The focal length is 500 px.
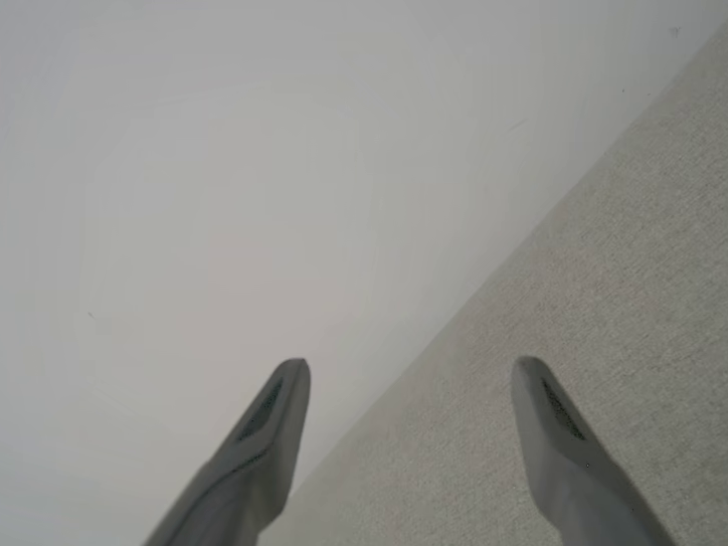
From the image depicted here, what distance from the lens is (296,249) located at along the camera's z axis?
1.920ft

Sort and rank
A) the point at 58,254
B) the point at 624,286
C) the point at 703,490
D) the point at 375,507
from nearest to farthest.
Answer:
the point at 703,490, the point at 624,286, the point at 375,507, the point at 58,254

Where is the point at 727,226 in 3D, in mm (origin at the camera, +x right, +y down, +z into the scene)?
(162, -21, 209)

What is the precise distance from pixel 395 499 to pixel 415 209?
30.2 centimetres

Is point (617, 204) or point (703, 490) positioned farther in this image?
point (617, 204)

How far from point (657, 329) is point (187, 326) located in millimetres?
562

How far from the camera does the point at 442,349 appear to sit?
16.57 inches

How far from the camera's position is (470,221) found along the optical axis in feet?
1.804

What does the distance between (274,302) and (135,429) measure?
322 mm

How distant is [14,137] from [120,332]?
255 millimetres

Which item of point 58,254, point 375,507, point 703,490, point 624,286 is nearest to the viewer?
point 703,490

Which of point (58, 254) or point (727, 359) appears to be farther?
point (58, 254)

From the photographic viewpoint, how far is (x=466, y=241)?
56.1 cm

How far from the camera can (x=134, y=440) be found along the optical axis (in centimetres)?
75.6

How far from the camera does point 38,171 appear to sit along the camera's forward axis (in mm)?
567

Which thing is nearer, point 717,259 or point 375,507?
point 717,259

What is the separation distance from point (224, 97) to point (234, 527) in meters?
0.497

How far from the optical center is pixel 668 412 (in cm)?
19.1

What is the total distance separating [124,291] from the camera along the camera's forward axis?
2.072ft

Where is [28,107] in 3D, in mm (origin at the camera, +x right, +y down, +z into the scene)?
(-348, -172, 536)

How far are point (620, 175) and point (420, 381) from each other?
0.228 metres

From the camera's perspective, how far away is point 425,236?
0.564 metres

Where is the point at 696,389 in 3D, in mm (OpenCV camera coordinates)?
(131, 46, 185)
